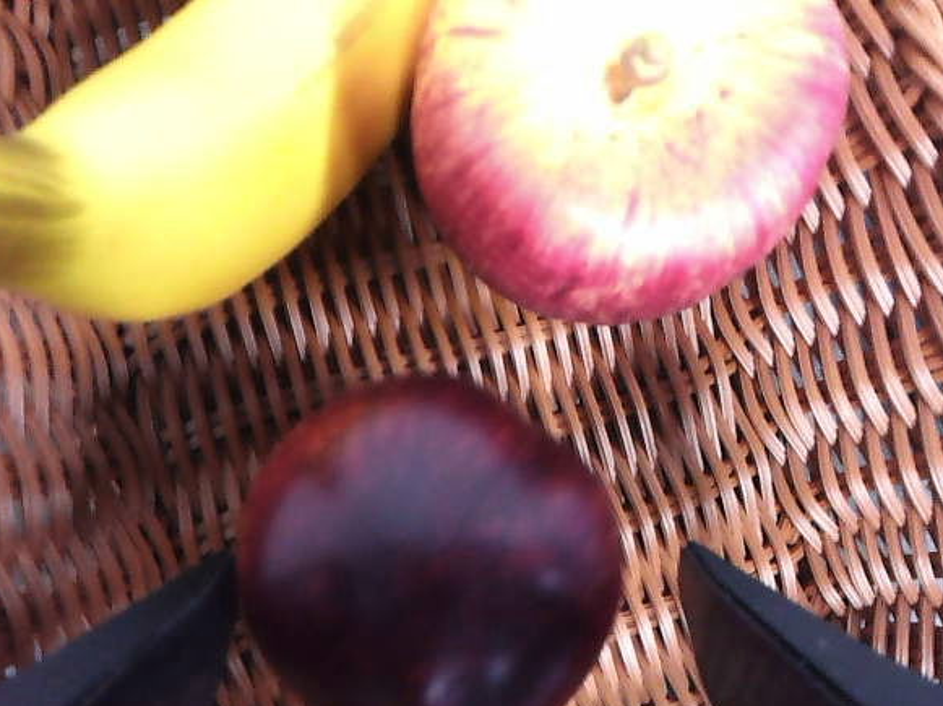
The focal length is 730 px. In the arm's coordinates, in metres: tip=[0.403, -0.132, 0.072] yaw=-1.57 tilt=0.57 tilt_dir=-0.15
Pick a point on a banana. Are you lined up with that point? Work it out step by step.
Banana: at (180, 169)
Going straight down, the gripper lands at: (467, 567)
Offset right in the image: about -0.042 m
Offset up in the image: about 0.055 m
Image right, in the arm's axes = (cos(yaw), sin(yaw)) = (cos(-1.57), sin(-1.57)) = (0.001, -1.000)
Image up, in the arm's axes = (-sin(yaw), cos(yaw)) = (1.000, 0.001)
Move = offset right * image right + offset up * image up = -0.042 * (0.001, -1.000) + 0.055 * (1.000, 0.001) = (0.055, 0.042) m
Goal = tip + move = (0.403, -0.132) + (0.055, 0.042) = (0.458, -0.090) m
Length of the move = sqrt(0.055^2 + 0.042^2) = 0.069 m
Lined up (within 0.02 m)? 0.069 >= 0.02, so no
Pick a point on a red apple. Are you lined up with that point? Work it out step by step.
Red apple: at (617, 153)
Going straight down, the gripper lands at: (467, 567)
Offset right in the image: about 0.020 m
Offset up in the image: about 0.059 m
Image right, in the arm's axes = (cos(yaw), sin(yaw)) = (cos(-1.57), sin(-1.57)) = (0.001, -1.000)
Image up, in the arm's axes = (-sin(yaw), cos(yaw)) = (1.000, 0.001)
Move = offset right * image right + offset up * image up = 0.020 * (0.001, -1.000) + 0.059 * (1.000, 0.001) = (0.059, -0.020) m
Goal = tip + move = (0.403, -0.132) + (0.059, -0.020) = (0.462, -0.152) m
Length of the move = sqrt(0.059^2 + (-0.020)^2) = 0.062 m
Lined up (within 0.02 m)? 0.062 >= 0.02, so no
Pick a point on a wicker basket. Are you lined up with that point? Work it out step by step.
Wicker basket: at (779, 422)
Going straight down, the gripper lands at: (467, 567)
Offset right in the image: about 0.074 m
Offset up in the image: about 0.030 m
Image right, in the arm's axes = (cos(yaw), sin(yaw)) = (cos(-1.57), sin(-1.57)) = (0.001, -1.000)
Image up, in the arm's axes = (-sin(yaw), cos(yaw)) = (1.000, 0.001)
Move = offset right * image right + offset up * image up = 0.074 * (0.001, -1.000) + 0.030 * (1.000, 0.001) = (0.030, -0.074) m
Goal = tip + move = (0.403, -0.132) + (0.030, -0.074) = (0.433, -0.206) m
Length of the move = sqrt(0.030^2 + (-0.074)^2) = 0.080 m
Lined up (within 0.02 m)? 0.080 >= 0.02, so no
